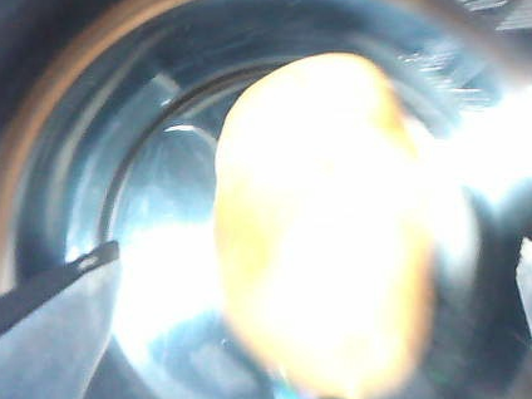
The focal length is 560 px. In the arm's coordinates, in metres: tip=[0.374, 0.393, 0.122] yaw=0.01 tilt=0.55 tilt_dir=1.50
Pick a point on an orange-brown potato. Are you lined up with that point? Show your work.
Orange-brown potato: pixel (321, 223)
Going straight down, the gripper lands at: (322, 255)
Error right in the picture ≈ 0.000 m
Error up in the picture ≈ 0.008 m
Picture right, in the arm's axes = (cos(yaw), sin(yaw)) = (cos(0.01), sin(0.01)) = (1.000, 0.010)
Picture up, in the arm's axes = (-sin(yaw), cos(yaw)) = (-0.010, 1.000)
Move = error right · picture right + error up · picture up = 0.000 · (1.000, 0.010) + 0.008 · (-0.010, 1.000) = (0.000, 0.008) m
Target = tip + move = (0.374, 0.393) + (0.000, 0.008) = (0.374, 0.401) m
Length of the move = √(0.000² + 0.008²) = 0.008 m
Lined up (within 0.02 m)? 0.008 < 0.02, so yes
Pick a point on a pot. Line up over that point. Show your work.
Pot: pixel (50, 98)
Going straight down, the gripper lands at: (322, 255)
Error right in the picture ≈ -0.084 m
Error up in the picture ≈ 0.048 m
Picture right, in the arm's axes = (cos(yaw), sin(yaw)) = (cos(0.01), sin(0.01)) = (1.000, 0.010)
Picture up, in the arm's axes = (-sin(yaw), cos(yaw)) = (-0.010, 1.000)
Move = error right · picture right + error up · picture up = -0.084 · (1.000, 0.010) + 0.048 · (-0.010, 1.000) = (-0.084, 0.047) m
Target = tip + move = (0.374, 0.393) + (-0.084, 0.047) = (0.290, 0.440) m
Length of the move = √((-0.084)² + 0.047²) = 0.096 m
Lined up before moving (within 0.02 m)? 0.096 ≥ 0.02, so no
